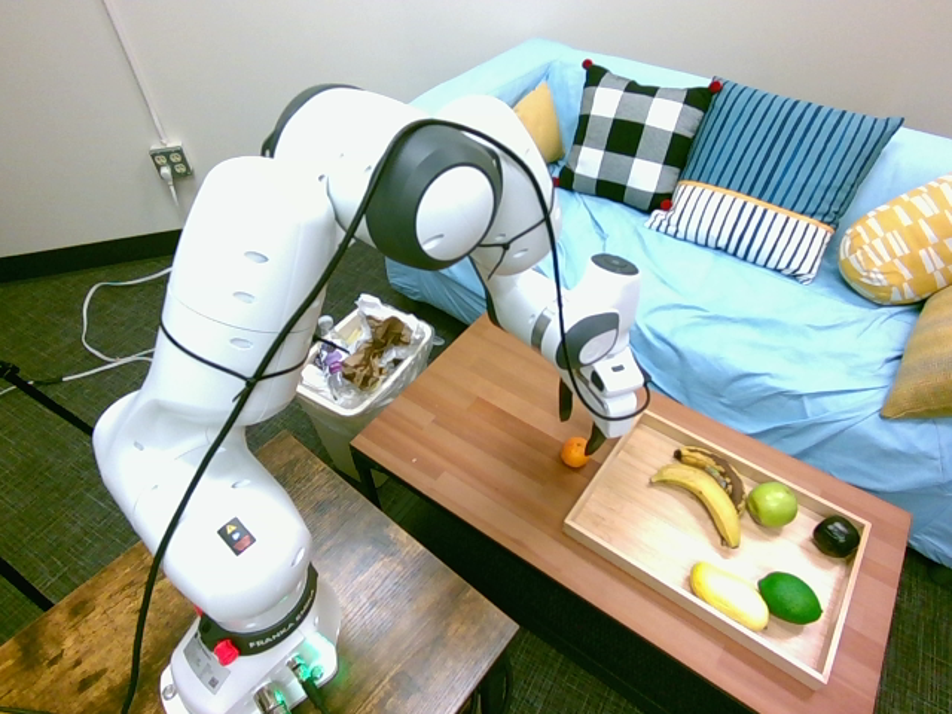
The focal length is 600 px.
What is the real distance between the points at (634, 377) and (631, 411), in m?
0.054
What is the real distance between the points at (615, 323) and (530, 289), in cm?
12.4
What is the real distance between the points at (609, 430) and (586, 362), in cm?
15.8
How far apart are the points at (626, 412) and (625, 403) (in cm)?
1.7
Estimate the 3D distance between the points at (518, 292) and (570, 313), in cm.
8.4
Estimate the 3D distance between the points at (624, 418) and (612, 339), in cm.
14.5
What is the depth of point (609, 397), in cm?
88.2
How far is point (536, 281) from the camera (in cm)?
84.2
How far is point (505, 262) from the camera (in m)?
0.607
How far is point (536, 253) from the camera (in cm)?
60.3
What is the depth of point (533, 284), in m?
0.837
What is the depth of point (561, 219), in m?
0.610
